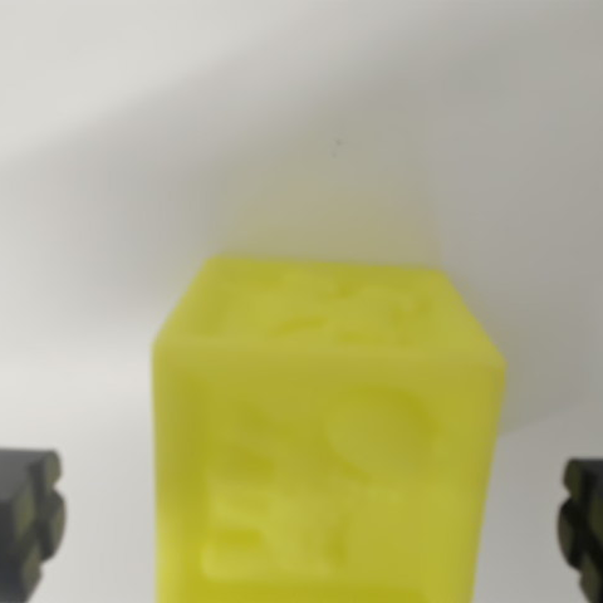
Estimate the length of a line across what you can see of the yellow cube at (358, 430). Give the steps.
True size ≈ 5.0 cm
Edge pixels: (156, 430), (495, 430)
Size in the image = 495 - 156 = 339 px
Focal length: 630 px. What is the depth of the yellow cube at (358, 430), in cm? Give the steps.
Depth = focal length · true size / size in the image = 630 · 5.0 / 339 = 9.3 cm
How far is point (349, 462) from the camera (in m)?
0.098
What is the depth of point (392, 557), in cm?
10.3
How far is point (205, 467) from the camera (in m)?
0.098
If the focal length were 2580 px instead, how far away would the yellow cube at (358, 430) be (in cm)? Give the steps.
Depth = focal length · true size / size in the image = 2580 · 5.0 / 339 = 38.1 cm
